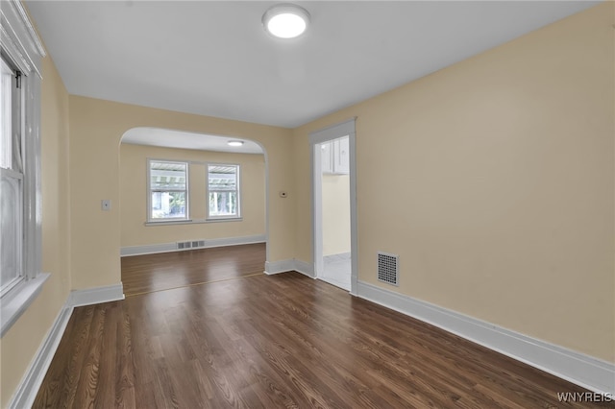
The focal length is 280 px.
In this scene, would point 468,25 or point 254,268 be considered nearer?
point 468,25

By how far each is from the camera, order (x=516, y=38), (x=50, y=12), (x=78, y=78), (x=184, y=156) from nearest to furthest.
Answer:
(x=50, y=12) → (x=516, y=38) → (x=78, y=78) → (x=184, y=156)

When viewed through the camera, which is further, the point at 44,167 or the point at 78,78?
the point at 78,78

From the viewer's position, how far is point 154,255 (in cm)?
621

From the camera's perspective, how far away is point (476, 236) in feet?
7.98

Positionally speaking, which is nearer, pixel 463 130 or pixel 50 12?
pixel 50 12

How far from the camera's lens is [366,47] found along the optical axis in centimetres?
226

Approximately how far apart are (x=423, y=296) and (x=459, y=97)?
6.36ft

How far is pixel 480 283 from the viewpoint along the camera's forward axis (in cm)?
240

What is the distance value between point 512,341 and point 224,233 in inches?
258

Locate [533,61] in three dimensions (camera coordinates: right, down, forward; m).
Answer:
(1.68, -1.06, 2.08)

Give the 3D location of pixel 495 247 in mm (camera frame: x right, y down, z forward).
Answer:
(1544, 351, 2305)

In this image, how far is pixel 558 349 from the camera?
6.41 ft

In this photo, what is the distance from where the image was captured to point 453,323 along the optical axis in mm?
2578

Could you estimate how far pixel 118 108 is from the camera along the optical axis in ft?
11.3

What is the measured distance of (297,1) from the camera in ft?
5.65

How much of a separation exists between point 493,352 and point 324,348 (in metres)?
1.34

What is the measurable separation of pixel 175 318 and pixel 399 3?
3342 mm

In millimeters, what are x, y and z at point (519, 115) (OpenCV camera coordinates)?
(1625, -682, 2150)

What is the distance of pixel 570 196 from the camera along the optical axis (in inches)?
75.4

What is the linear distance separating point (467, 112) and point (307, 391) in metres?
2.54

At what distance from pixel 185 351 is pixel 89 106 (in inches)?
118

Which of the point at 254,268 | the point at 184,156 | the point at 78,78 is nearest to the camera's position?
the point at 78,78
